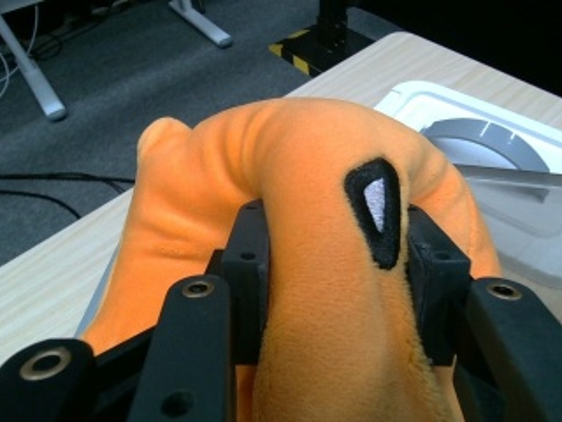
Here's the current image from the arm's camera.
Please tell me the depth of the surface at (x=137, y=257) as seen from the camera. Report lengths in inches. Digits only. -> 5.5
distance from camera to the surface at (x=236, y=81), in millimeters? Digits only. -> 1543
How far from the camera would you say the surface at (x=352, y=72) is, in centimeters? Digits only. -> 46.1
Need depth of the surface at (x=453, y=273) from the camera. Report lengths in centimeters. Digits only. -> 7.5
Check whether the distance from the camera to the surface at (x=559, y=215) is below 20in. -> yep
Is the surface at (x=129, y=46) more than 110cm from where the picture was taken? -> yep
